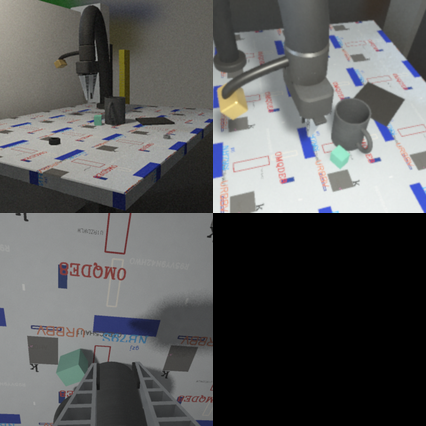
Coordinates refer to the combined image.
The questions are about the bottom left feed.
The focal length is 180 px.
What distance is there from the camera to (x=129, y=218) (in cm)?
17.1

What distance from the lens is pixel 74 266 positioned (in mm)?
187

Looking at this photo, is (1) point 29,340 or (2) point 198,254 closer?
(2) point 198,254

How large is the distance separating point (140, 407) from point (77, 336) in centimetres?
10.8

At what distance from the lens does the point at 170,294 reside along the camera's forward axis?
0.208 m

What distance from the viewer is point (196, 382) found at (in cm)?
27.4

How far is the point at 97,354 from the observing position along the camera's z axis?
24.0 cm

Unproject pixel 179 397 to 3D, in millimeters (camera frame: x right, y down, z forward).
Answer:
(113, 122, 287)

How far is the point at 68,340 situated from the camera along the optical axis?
22.7cm

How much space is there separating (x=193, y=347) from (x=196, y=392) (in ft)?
0.290

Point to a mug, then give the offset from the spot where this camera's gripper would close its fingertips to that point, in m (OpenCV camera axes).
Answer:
(115,397), offset (0.002, 0.046, 0.046)

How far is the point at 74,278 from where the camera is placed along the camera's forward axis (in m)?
0.193

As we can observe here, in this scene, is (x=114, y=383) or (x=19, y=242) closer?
(x=19, y=242)

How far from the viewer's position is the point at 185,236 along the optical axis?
7.14 inches

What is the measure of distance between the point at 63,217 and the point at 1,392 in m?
0.247

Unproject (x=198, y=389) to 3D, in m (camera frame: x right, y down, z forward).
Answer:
(0.139, 0.106, 0.281)

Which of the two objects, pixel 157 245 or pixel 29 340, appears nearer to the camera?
pixel 157 245

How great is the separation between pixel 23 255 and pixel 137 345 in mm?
167

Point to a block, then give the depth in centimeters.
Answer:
(72,367), 20.8 centimeters
